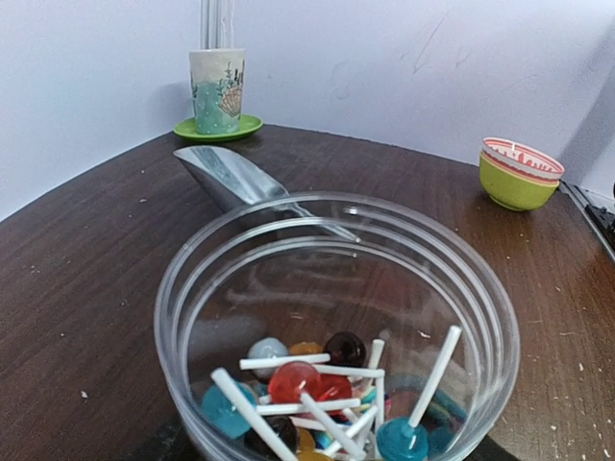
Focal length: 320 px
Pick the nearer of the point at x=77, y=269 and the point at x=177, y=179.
the point at x=77, y=269
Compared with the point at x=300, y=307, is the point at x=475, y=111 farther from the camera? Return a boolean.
true
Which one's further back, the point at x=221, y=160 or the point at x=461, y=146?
the point at x=461, y=146
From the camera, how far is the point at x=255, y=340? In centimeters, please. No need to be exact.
18 centimetres
